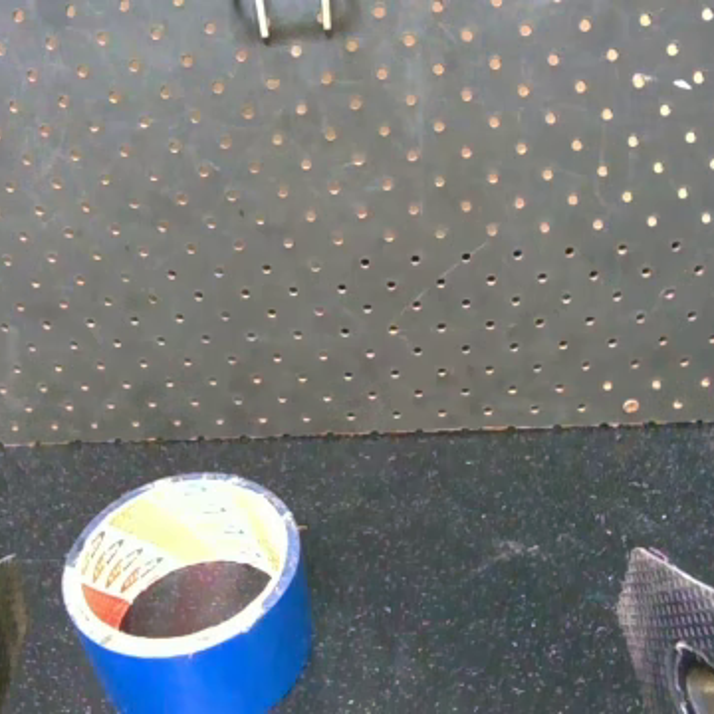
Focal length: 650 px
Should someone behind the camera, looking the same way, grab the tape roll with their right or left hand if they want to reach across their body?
right
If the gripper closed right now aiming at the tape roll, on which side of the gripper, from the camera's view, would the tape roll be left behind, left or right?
left
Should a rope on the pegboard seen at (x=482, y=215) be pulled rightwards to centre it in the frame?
no
